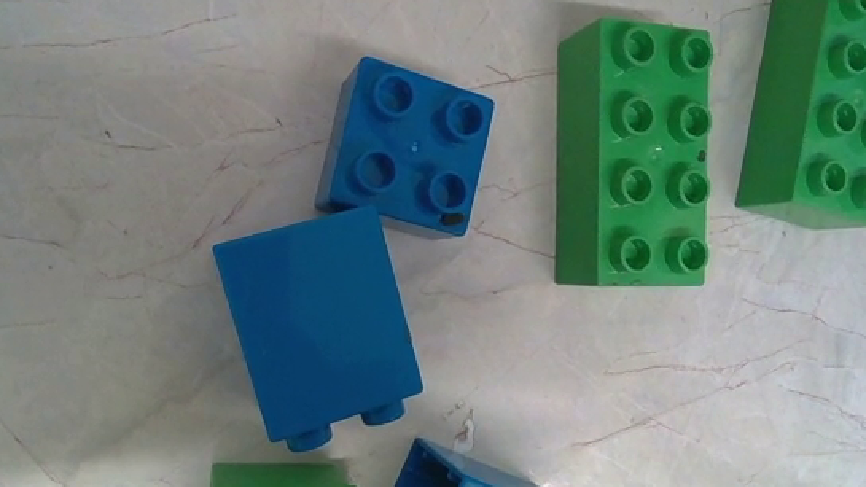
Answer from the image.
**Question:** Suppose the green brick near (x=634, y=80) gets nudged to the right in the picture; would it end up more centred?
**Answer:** no

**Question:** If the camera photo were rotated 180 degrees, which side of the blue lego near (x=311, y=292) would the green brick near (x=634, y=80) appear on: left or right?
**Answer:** left

